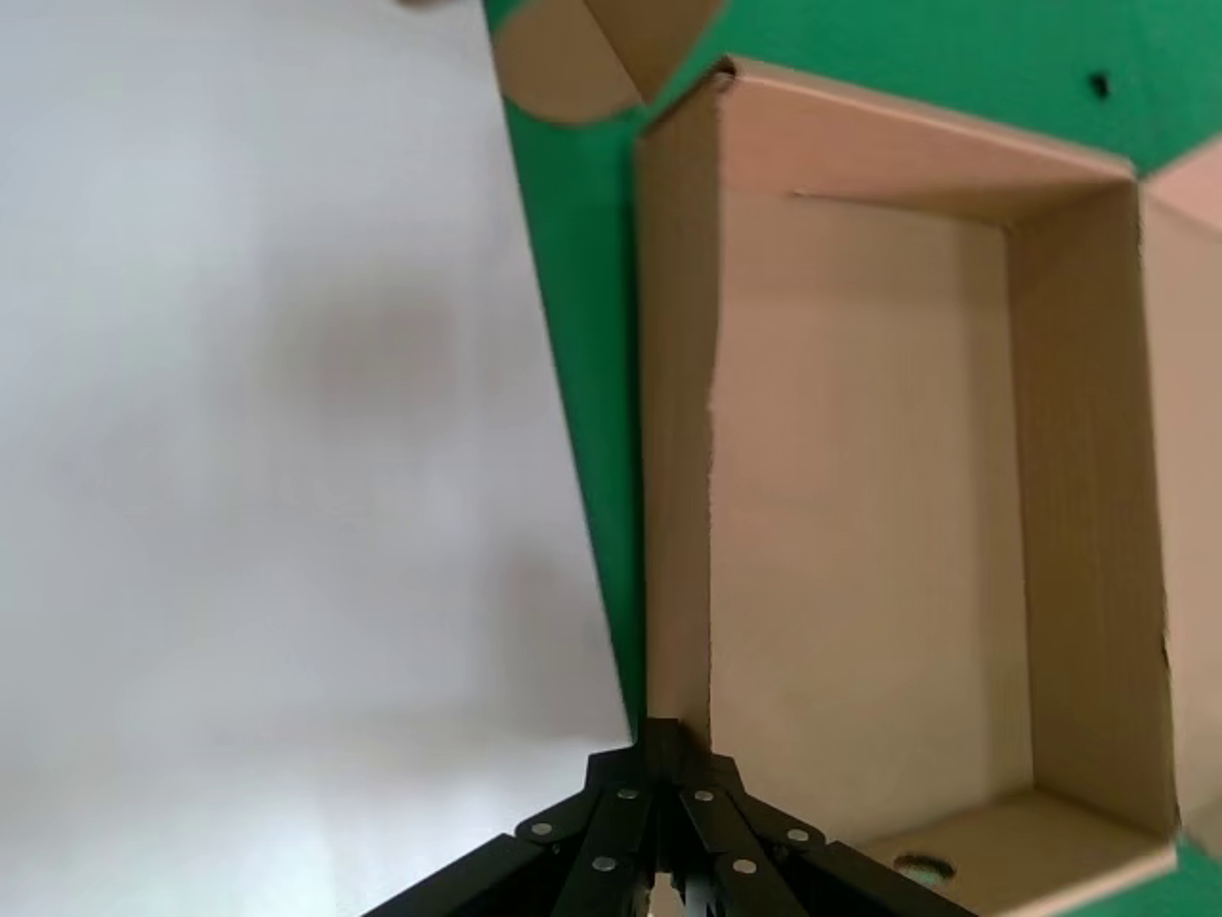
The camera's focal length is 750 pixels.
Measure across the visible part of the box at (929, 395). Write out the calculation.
Physical span ~ 22.9 cm
Edges: (929, 107), (929, 862)
Span in the image = 862 - 107 = 755 px
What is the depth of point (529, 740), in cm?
22.0
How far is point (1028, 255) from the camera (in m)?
0.280
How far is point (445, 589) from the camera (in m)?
0.214
